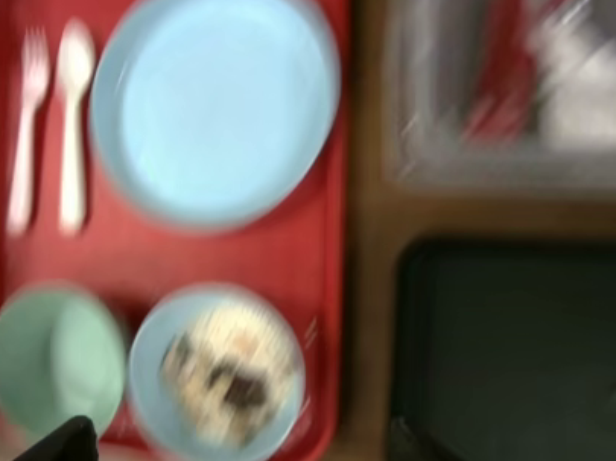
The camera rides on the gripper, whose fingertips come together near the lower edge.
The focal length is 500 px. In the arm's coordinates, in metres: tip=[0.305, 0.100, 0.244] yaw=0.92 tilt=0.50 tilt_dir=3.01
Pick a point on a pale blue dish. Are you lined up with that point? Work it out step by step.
Pale blue dish: pixel (216, 98)
Where the gripper would land: (337, 313)
Gap right in the picture ~ -0.088 m
Gap up in the picture ~ 0.154 m
Picture right, in the arm's axes = (cos(yaw), sin(yaw)) = (cos(0.92), sin(0.92)) = (0.606, 0.796)
Picture up, in the arm's axes = (-sin(yaw), cos(yaw)) = (-0.796, 0.606)
Move = gap right * picture right + gap up * picture up = -0.088 * (0.606, 0.796) + 0.154 * (-0.796, 0.606) = (-0.176, 0.023) m
Target = tip + move = (0.305, 0.100) + (-0.176, 0.023) = (0.129, 0.123) m
Distance to move = sqrt((-0.176)**2 + 0.023**2) = 0.177 m
Lined up (within 0.02 m)? 0.177 >= 0.02, so no
